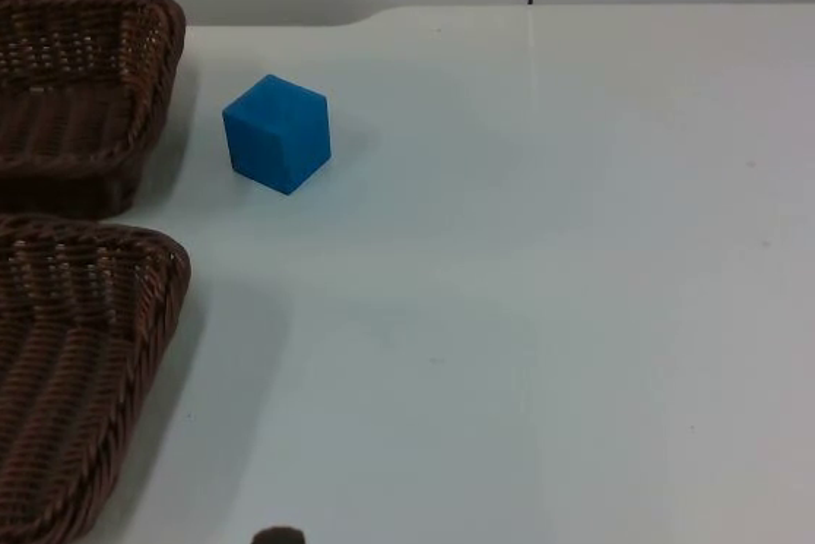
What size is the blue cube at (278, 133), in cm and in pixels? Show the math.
Physical size ~ 7.7 cm
Endpoints: (225, 110), (329, 156)
Apparent size = sqrt((329 - 225)**2 + (156 - 110)**2) = 114 px
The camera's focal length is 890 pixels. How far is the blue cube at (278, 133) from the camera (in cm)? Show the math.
Depth = focal length * physical size / apparent size = 890 * 7.7 / 114 = 60.1 cm
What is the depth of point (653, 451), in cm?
44.5
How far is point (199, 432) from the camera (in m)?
0.468
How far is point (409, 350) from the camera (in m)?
0.496
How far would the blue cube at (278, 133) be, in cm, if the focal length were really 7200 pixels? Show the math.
Depth = focal length * physical size / apparent size = 7200 * 7.7 / 114 = 486.3 cm
